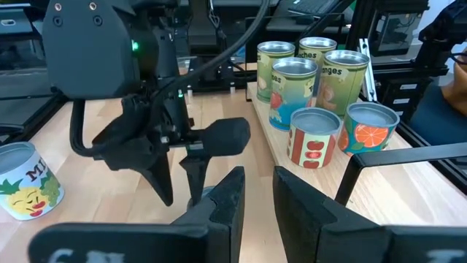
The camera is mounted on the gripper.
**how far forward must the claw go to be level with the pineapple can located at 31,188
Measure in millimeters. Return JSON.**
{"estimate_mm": 157}

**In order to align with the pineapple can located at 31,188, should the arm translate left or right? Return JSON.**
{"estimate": "left"}

